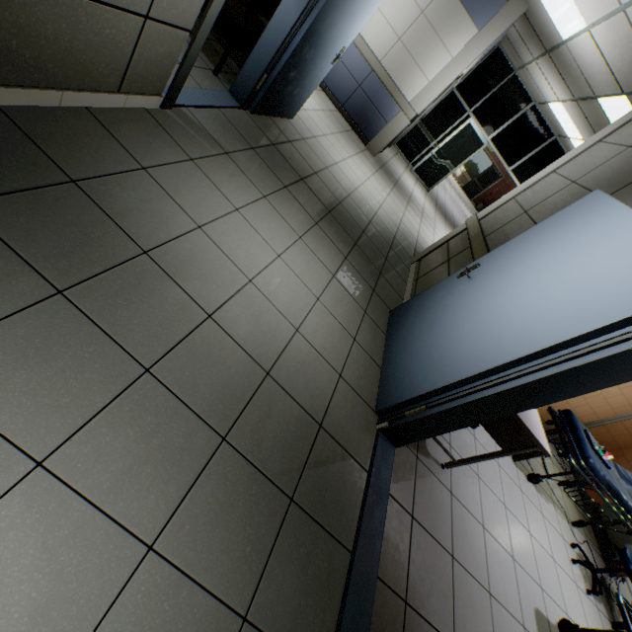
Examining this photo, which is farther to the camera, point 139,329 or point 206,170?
point 206,170

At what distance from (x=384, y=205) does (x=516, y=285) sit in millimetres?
3866

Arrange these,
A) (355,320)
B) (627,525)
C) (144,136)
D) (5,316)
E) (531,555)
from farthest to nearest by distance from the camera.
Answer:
(627,525), (531,555), (355,320), (144,136), (5,316)

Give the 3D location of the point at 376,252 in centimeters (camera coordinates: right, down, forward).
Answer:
(84, -88, 435)

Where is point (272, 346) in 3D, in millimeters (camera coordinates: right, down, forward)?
(-296, 203, 2127)

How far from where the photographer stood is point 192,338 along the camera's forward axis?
1737mm

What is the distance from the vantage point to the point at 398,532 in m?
2.11

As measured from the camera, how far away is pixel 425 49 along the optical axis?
19.4 feet

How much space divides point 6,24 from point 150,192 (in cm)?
86

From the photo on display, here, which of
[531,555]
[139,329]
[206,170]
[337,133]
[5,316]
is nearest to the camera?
[5,316]

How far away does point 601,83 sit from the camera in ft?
15.2

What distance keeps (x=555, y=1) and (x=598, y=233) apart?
15.3ft

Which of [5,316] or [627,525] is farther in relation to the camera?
[627,525]

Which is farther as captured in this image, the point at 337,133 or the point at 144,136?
the point at 337,133

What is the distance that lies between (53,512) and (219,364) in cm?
88

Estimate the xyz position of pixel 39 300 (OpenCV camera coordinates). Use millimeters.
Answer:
(-1160, -64, 1323)

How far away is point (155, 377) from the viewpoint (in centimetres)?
150

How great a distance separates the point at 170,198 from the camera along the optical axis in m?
2.13

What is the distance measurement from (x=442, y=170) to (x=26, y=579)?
36.6 feet

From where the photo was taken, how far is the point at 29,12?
1411 millimetres

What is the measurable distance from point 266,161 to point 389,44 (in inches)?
190

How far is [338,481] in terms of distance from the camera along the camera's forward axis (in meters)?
1.96

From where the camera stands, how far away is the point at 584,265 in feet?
6.65
